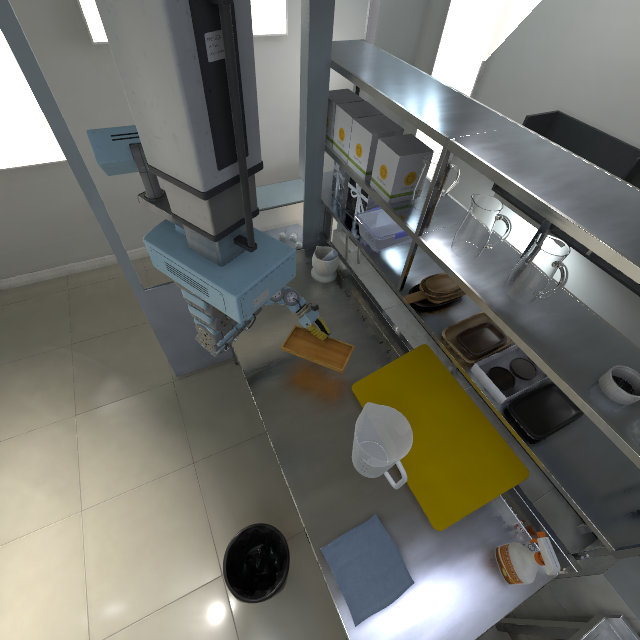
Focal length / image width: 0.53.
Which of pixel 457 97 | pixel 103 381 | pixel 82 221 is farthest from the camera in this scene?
pixel 82 221

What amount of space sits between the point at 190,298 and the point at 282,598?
5.308 ft

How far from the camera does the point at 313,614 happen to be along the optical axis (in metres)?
1.690

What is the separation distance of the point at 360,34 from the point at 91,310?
117.36 inches

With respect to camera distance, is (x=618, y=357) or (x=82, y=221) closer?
(x=618, y=357)

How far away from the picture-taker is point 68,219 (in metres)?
2.694

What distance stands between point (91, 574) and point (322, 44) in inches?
103.06

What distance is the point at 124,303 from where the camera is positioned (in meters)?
2.838

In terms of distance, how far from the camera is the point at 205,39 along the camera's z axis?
1.530 feet

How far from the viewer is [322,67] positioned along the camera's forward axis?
1.411 metres

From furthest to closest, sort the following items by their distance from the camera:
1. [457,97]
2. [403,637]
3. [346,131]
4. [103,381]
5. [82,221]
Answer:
[82,221]
[103,381]
[346,131]
[457,97]
[403,637]

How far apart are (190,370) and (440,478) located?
1.820 m

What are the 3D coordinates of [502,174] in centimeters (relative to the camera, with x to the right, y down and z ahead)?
(46.3, -36.9, 88.8)

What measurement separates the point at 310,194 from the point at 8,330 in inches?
98.83

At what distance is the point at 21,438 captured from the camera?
6.967 ft

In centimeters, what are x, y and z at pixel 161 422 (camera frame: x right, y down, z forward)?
(-101.4, 65.6, 223.9)

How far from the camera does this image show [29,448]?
6.858ft

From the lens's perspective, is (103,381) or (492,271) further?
(103,381)

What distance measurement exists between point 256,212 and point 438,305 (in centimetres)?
93.2

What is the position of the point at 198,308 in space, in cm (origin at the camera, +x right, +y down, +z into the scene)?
(-35.4, -3.3, 101.9)

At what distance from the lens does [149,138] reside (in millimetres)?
590

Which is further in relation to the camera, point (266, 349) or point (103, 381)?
point (103, 381)

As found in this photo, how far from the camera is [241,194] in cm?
68.8
